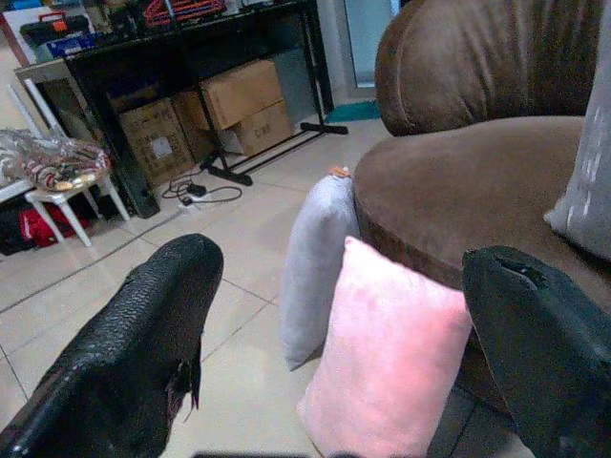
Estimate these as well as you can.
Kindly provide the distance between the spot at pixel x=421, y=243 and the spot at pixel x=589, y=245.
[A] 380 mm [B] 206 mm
B

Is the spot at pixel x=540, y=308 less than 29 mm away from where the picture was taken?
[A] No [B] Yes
A

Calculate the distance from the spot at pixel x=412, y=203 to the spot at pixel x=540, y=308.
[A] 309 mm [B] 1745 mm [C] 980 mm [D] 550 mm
D

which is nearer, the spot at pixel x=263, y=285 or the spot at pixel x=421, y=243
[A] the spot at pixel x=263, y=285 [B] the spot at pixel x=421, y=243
B

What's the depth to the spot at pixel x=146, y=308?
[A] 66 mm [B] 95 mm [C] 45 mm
A

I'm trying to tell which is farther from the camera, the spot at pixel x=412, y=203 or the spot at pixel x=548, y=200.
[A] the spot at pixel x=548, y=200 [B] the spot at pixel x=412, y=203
B

